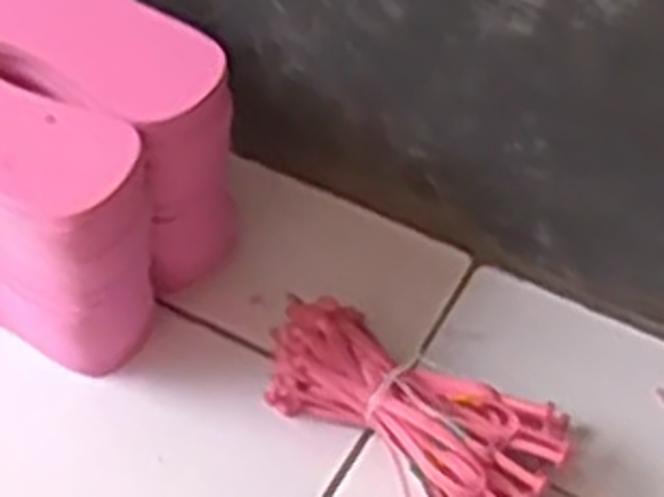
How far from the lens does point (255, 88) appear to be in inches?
36.05

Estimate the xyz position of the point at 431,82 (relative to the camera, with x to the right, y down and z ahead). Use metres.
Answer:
(0.063, -0.103, 0.827)

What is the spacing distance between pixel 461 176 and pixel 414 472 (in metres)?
0.204

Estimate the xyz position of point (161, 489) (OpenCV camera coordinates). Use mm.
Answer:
(-108, 153, 833)

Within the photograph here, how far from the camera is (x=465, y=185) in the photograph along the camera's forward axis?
879mm

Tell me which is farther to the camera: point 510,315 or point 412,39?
point 510,315

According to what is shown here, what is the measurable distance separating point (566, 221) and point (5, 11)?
371 mm

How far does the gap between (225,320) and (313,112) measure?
0.154m

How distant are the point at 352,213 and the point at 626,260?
0.670 ft

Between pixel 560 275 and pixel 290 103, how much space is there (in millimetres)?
218

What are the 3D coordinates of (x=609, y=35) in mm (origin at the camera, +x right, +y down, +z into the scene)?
(150, -115, 712)

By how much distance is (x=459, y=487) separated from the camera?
0.761m

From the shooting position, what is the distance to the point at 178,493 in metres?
0.830

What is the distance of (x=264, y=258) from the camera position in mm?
925

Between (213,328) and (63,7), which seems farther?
(213,328)

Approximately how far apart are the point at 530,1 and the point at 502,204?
17.8 cm

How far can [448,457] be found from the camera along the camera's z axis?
2.533ft

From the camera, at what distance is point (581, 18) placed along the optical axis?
2.348 ft

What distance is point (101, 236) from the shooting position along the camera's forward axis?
2.517ft

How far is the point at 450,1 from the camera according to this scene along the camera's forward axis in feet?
2.497
